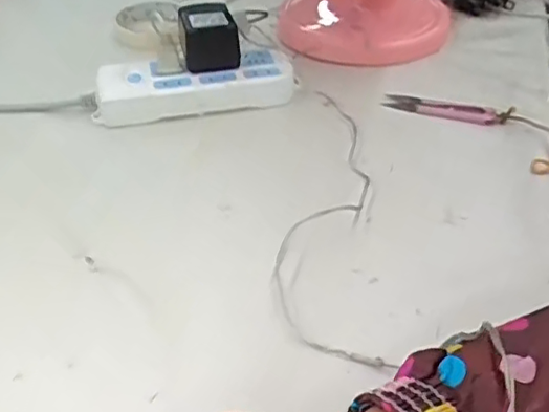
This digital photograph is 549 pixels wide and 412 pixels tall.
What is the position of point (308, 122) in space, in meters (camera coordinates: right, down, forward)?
(0.031, -0.077, 0.572)

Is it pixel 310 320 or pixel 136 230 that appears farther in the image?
pixel 136 230

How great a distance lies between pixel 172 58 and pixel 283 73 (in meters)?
0.106

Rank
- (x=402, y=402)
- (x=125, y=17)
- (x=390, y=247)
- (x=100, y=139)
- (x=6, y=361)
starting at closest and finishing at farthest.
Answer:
1. (x=402, y=402)
2. (x=6, y=361)
3. (x=390, y=247)
4. (x=100, y=139)
5. (x=125, y=17)

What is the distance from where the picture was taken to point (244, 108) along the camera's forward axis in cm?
58.0

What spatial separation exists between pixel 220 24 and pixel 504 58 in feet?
0.947

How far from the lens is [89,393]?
1.139 feet

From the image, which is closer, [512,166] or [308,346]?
[308,346]

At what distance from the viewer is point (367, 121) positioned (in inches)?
22.42

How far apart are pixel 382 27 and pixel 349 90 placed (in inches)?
7.32

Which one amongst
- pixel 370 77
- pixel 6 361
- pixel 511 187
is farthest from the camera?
pixel 370 77

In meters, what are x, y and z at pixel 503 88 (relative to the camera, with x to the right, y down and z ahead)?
(0.215, -0.110, 0.582)

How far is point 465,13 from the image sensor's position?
0.750 meters

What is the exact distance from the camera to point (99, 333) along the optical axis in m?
0.379

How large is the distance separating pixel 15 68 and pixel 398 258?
440 mm

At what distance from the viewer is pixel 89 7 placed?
29.71 inches

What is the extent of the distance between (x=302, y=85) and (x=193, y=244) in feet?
0.813

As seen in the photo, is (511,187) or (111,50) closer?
(511,187)

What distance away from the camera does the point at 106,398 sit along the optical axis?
345 mm

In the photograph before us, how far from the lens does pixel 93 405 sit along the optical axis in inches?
13.46

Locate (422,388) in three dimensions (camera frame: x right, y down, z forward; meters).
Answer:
(0.062, 0.076, 0.257)

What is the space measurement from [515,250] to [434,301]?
9.1 centimetres

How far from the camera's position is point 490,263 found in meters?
0.431
